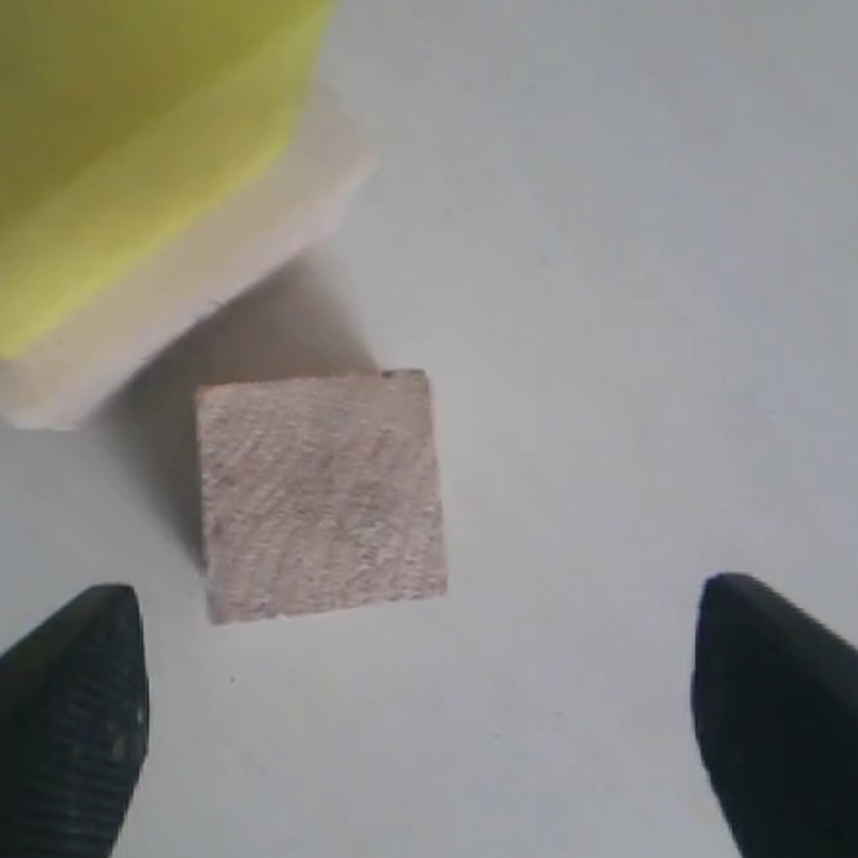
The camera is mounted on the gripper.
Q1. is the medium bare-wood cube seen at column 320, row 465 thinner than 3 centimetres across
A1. nope

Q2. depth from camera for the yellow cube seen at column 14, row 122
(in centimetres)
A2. 10.4 centimetres

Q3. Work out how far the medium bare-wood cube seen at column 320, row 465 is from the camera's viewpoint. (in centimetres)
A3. 19.6 centimetres

